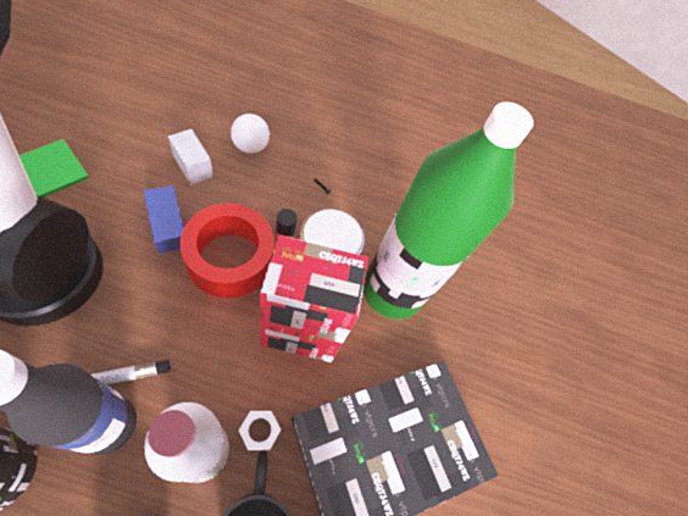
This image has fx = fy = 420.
Which is the more distant of the cap at (286,222) and the spot at pixel (88,509)? Reply in plain English.

Probably the cap at (286,222).

What's the as-the-crow-flies distance from the cap at (286,222) to the ball at (250,133)? Reply in plain English.

roughly 0.149 m

Work out how far the ball at (250,133) is from the camera's viewpoint. Reply in plain English.

0.601 m.

Tell me if the spot at pixel (383,423) is nearer to the camera than 0.9 m.

Yes

Give me the range from the camera to the spot at pixel (458,482). Reply in plain English.

The camera is 0.451 m from the spot at pixel (458,482).

How much distance separates the camera from the spot at pixel (395,504)? Reply in plain English.

The depth is 0.430 m.

The spot at pixel (458,482) from the spot at pixel (383,423), distance? Reply in plain English.

About 0.096 m, straight-line.

Give me the depth of the spot at pixel (299,337). Reply in plain English.

I'd say 0.456 m.

